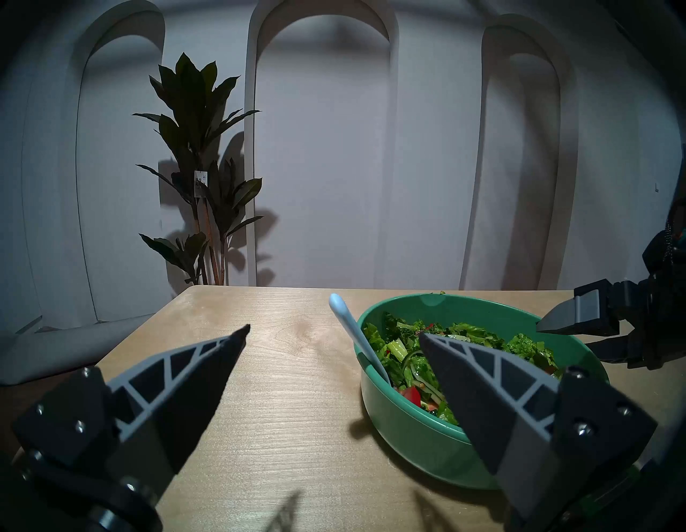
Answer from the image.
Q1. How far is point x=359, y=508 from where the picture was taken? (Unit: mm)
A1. 158 millimeters from the camera.

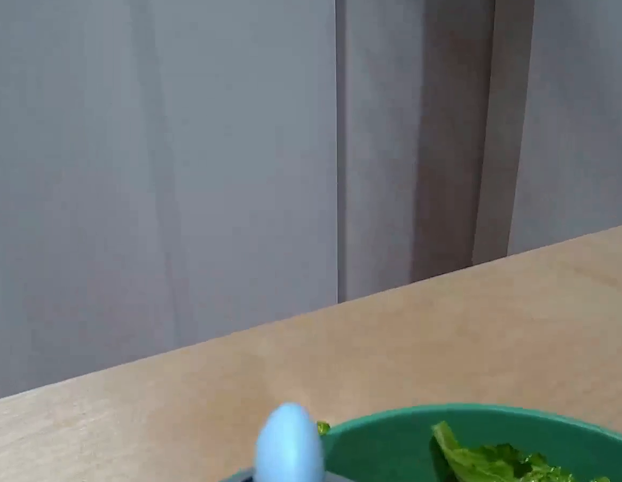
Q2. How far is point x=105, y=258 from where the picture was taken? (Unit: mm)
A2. 1492 millimeters from the camera.

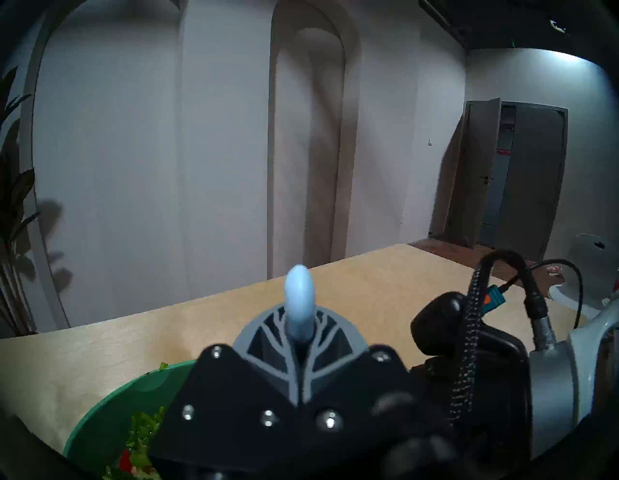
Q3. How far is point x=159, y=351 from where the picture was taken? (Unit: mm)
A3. 314 millimeters from the camera.

